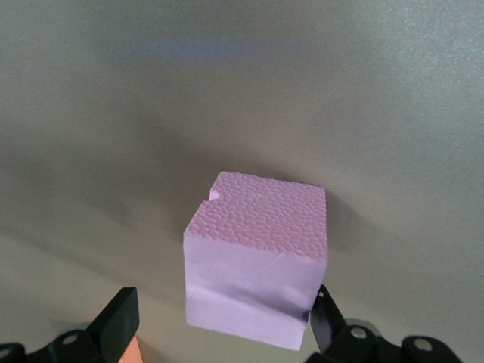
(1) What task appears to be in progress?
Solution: Grasping or positioning a block.
(2) I'm wondering whether the pink block at pixel (257,256) is less wide than 2.9 inches.
Solution: yes
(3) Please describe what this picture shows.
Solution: A pink block with a textured top and a small notch in one edge is seen near the black fingers of a gripper, against a plain greyish-beige surface, with a bit of something orange at the bottom edge.
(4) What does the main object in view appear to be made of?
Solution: It appears to be made of foam or a similar soft material.
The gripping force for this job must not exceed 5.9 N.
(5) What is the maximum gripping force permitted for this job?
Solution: The maximum permitted gripping force is 5.9 N.
